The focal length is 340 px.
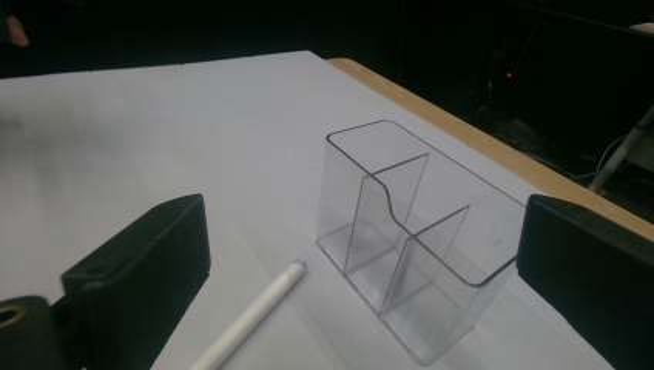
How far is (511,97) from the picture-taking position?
6.463 feet

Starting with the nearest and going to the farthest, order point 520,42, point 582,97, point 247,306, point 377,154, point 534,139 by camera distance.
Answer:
point 247,306
point 377,154
point 582,97
point 520,42
point 534,139

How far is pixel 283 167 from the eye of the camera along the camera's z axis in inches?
14.31

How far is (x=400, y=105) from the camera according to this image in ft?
1.86

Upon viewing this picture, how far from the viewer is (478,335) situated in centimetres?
23.2

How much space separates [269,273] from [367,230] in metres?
0.09

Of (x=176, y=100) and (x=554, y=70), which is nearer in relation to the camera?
(x=176, y=100)

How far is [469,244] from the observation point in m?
0.22

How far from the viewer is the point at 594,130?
158.0 cm

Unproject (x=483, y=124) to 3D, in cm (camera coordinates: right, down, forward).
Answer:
(93.4, -36.1, 198.9)

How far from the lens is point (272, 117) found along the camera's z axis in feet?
1.48

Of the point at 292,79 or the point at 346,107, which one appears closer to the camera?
the point at 346,107

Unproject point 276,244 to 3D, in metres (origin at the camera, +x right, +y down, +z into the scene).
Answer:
(-0.041, 0.049, 0.277)

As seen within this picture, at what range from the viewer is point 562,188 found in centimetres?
41.5

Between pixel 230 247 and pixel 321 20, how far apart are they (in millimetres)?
1099

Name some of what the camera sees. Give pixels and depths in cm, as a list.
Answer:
- pen [252,316]: 21.4 cm

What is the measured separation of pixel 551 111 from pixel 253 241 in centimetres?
199.2

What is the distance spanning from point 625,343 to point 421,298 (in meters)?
0.13
